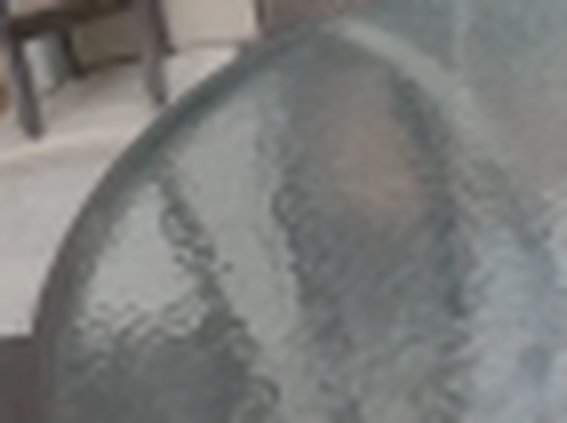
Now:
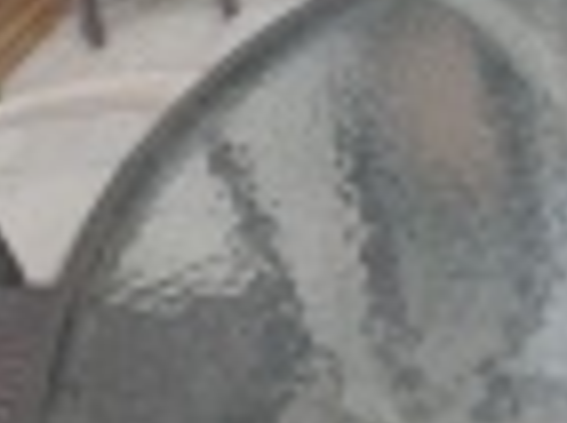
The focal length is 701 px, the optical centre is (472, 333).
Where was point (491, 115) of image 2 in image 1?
[403, 119]
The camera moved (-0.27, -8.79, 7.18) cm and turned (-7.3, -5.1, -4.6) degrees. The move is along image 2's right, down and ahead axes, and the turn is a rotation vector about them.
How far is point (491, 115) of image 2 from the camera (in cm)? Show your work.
Match in image 1: (403, 119)
Lens distortion: too large to triangulate
Estimated depth ≈ 37.3 cm
